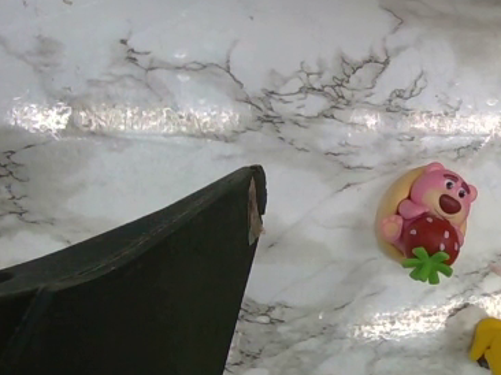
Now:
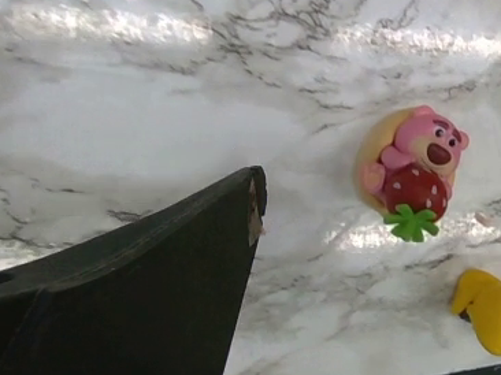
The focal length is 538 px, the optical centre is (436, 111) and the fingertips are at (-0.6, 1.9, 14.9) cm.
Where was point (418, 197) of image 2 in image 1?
[433, 242]
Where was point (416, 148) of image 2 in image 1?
[429, 199]
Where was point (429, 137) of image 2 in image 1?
[440, 189]
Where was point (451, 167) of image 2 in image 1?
[461, 216]
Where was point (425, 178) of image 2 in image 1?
[438, 225]
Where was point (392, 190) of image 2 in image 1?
[409, 237]
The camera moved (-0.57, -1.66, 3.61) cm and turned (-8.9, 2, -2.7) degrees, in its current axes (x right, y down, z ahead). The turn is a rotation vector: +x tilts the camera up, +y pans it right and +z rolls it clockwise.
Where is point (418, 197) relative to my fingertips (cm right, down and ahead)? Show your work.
Same point in image 1: (433, 242)
Lens distortion: small
Without the rotation = (433, 242) rotated by (8.9, -2, 2.7) degrees = (410, 155)
Parallax in y = 155 - 197 = -42 px
Pixels from centre = 155 - 111 = 44 px
Depth = (focal length * move down - pixels from centre * move ahead) / parallax = (538 * (-1.66) - 44 * 3.61) / (-42) = (-893.08 - 158.84) / (-42) = -1051.92 / (-42) = 25.0 cm
Right of the camera = (x - centre x) * depth / focal length = (418 - 436) * 25.0 / 538 = -0.8 cm
Down from the camera = (y - centre y) * depth / focal length = (197 - 111) * 25.0 / 538 = 4.0 cm
Offset = (right, down, depth) - fingertips = (-0.8, 4.0, 25.0) - (-0.6, 1.9, 14.9) = (-0.2, 2.1, 10.1) cm
Between the fingers? no
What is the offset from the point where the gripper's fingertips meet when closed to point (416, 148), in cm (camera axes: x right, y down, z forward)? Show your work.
Same point in image 1: (429, 199)
Lens distortion: small
Without the rotation = (429, 199) rotated by (8.9, -2, 2.7) degrees = (408, 114)
Parallax in y = 114 - 148 = -34 px
Pixels from centre = 114 - 111 = 3 px
Depth = (focal length * move down - pixels from centre * move ahead) / parallax = (538 * (-1.66) - 3 * 3.61) / (-34) = (-893.08 - 10.83) / (-34) = -903.91 / (-34) = 26.6 cm
Right of the camera = (x - centre x) * depth / focal length = (416 - 436) * 26.6 / 538 = -1.0 cm
Down from the camera = (y - centre y) * depth / focal length = (148 - 111) * 26.6 / 538 = 1.8 cm
Offset = (right, down, depth) - fingertips = (-1.0, 1.8, 26.6) - (-0.6, 1.9, 14.9) = (-0.4, -0.1, 11.7) cm
Between the fingers? no
